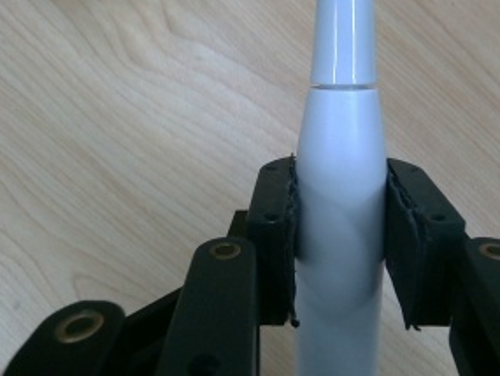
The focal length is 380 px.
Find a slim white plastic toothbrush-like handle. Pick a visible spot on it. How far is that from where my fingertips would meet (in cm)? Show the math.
Where the fingertips would meet: at (336, 187), depth ≈ 11.2 cm
Slim white plastic toothbrush-like handle: at (339, 130), depth ≈ 8.7 cm
Forward = object depth - fingertip depth = 8.7 - 11.2 = -2.5 cm
Right of the fingertips ≈ -0.1 cm
Down from the fingertips ≈ -1.4 cm
Distance = √(forward² + right² + down²) = √((-2.5)² + (-0.1)² + (-1.4)²) = 2.9 cm
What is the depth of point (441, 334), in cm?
18.3
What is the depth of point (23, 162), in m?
0.180
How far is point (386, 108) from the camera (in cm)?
19.9
